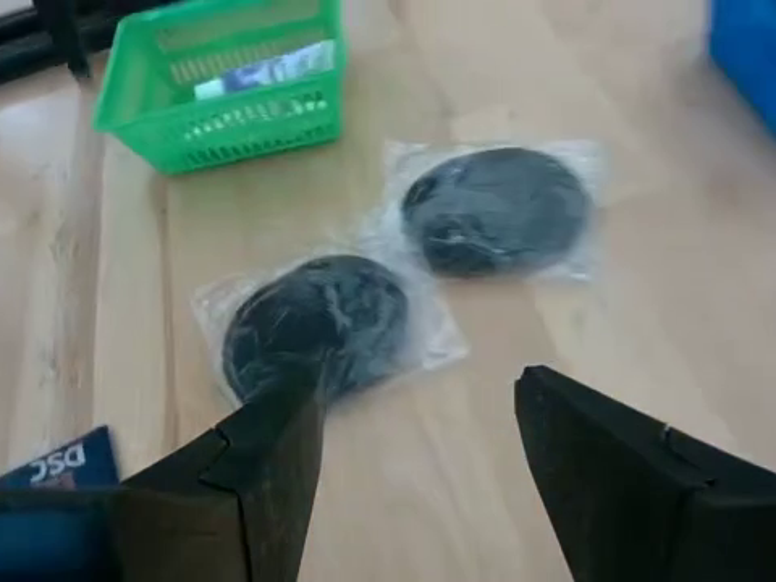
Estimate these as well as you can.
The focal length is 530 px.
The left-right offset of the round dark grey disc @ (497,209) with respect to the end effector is 5.7 cm to the right.
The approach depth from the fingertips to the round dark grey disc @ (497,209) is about 17.8 cm.
